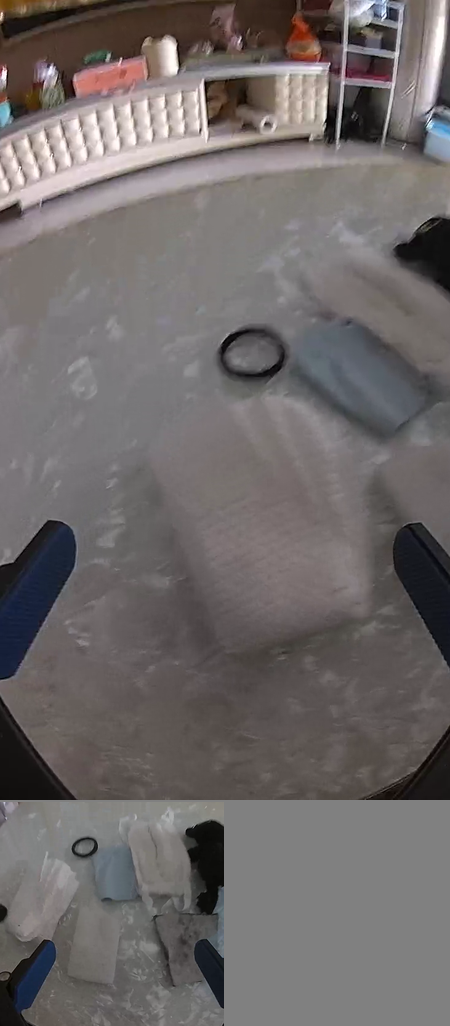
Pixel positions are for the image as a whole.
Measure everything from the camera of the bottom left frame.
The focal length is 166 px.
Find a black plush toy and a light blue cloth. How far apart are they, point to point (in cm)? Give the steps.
Black plush toy: pixel (213, 854), depth ≈ 21.9 cm
Light blue cloth: pixel (114, 875), depth ≈ 25.1 cm
Offset in the image plane ≈ 15.2 cm
Depth offset = 25.1 − 21.9 = 3.2 cm
Total distance = √(offset in the image plane² + depth offset²) = √(15.2² + 3.2²) = 15.5 cm
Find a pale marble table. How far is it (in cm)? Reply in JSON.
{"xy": [37, 808], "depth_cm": 36.4}
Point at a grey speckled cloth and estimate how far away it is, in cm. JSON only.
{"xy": [186, 939], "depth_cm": 19.7}
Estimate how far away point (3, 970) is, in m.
0.194
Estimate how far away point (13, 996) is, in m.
0.053
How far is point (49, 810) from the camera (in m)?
0.353
